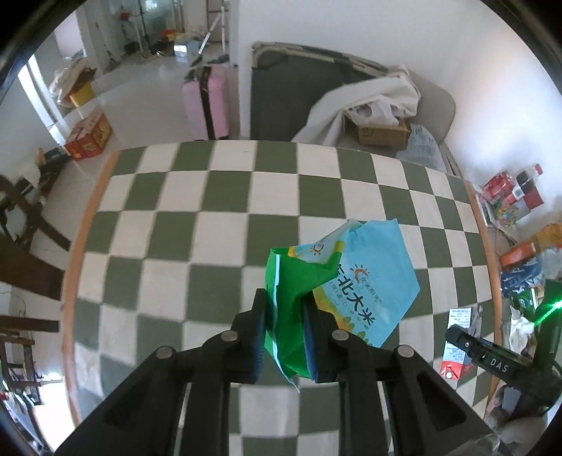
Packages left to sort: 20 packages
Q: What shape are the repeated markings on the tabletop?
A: The markings on the tabletop are squares.
Q: Measure how far the pink suitcase located at column 206, row 102 and the point at column 444, row 333 are from each other. Measure in millimeters. No need to be exact. Answer in JSON.
A: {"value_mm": 1388}
Q: Which sits closer to the camera, the point at column 129, row 262 or the point at column 232, row 155, in this frame? Answer in JSON.
A: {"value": "point at column 129, row 262"}
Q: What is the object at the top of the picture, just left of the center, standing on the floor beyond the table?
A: A pink suitcase
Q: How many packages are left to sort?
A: 20 packages
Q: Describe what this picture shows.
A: A black gripper holds a crumpled green and blue printed package over a checkered table, with bottles and packages along the right side and boxes and luggage on the floor beyond.
Q: From this vantage point, how far off is the pink suitcase located at column 206, row 102? Measure in millimeters. No need to be exact. Answer in JSON.
A: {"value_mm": 989}
Q: Check whether the distance from the camera to the point at column 257, row 119 exceeds 700 millimetres. Answer in JSON.
A: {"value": true}
